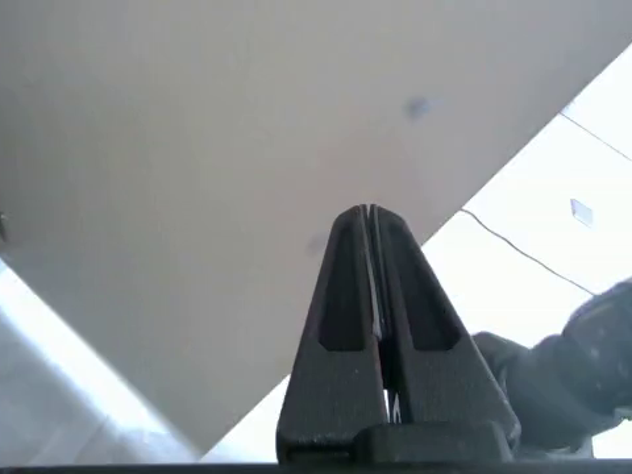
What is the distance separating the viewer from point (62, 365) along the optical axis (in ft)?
2.097

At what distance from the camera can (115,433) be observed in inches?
24.39

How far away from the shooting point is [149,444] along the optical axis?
2.075ft

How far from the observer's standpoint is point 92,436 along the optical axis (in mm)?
606

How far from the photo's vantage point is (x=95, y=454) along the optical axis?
0.594 m

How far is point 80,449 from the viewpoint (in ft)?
1.940

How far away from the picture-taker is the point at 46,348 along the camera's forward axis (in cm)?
64.4
